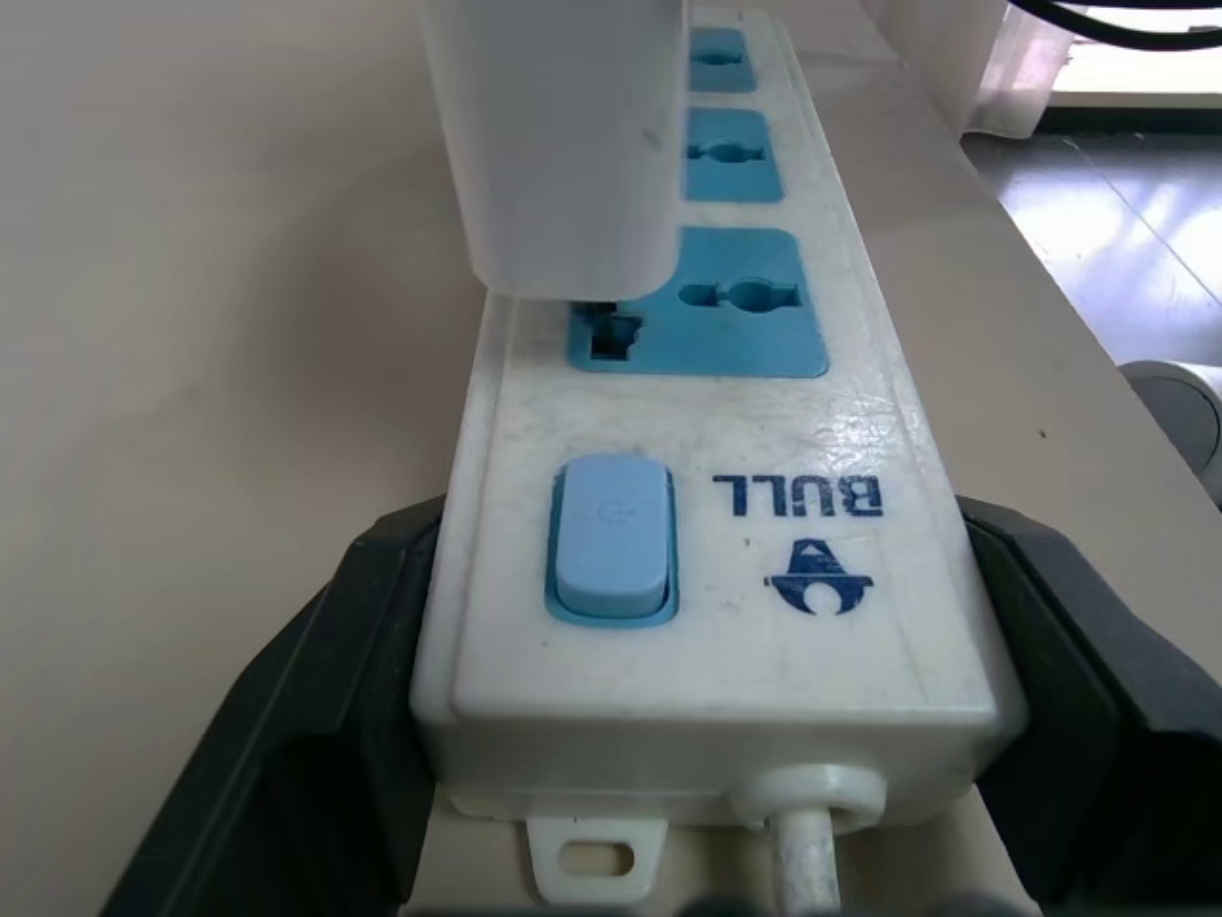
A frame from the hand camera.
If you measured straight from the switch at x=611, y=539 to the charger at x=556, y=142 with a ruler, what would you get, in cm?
Roughly 3.8 centimetres.

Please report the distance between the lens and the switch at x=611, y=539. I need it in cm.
Looks like 7.6 centimetres.

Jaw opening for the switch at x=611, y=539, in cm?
I'd say 1.2 centimetres.

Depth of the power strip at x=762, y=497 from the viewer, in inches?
The power strip at x=762, y=497 sits about 3.3 inches away.

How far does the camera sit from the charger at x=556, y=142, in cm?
The camera is 6.8 centimetres from the charger at x=556, y=142.

